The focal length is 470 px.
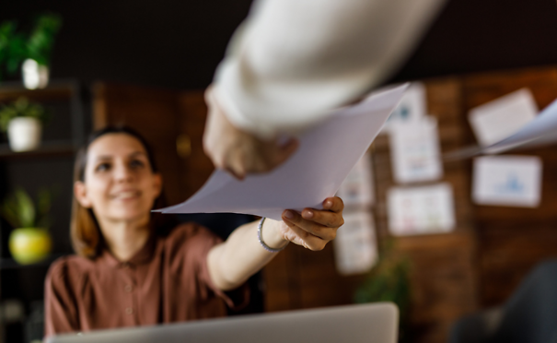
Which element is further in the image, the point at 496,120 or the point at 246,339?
the point at 496,120

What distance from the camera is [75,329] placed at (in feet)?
4.56

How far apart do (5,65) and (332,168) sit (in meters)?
3.83

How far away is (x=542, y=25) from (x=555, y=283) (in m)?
2.61

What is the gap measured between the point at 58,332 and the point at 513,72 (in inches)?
138

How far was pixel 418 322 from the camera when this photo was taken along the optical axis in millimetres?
3561

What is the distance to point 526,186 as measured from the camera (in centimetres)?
358

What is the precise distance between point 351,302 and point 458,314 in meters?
0.82

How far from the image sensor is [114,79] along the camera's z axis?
3.80 metres

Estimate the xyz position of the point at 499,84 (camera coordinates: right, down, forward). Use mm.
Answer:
(1690, -665, 3572)

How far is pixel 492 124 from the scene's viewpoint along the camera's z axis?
3582 mm

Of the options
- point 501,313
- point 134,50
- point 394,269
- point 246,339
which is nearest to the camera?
point 246,339

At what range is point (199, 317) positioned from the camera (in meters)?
1.41

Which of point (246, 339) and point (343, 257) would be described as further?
point (343, 257)

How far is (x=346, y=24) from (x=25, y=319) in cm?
387

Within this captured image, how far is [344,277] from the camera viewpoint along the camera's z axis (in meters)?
3.58

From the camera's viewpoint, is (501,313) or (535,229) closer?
(501,313)

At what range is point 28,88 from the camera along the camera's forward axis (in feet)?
10.3

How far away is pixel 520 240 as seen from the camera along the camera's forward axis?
3.57 metres

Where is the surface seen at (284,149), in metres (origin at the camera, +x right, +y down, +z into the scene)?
(0.01, -0.02, 0.50)

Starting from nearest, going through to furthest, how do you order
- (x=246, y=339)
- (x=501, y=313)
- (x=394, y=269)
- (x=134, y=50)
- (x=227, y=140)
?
(x=227, y=140)
(x=246, y=339)
(x=501, y=313)
(x=394, y=269)
(x=134, y=50)

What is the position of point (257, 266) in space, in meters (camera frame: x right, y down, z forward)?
(-0.05, 0.24, 1.20)

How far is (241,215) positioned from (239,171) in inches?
37.5
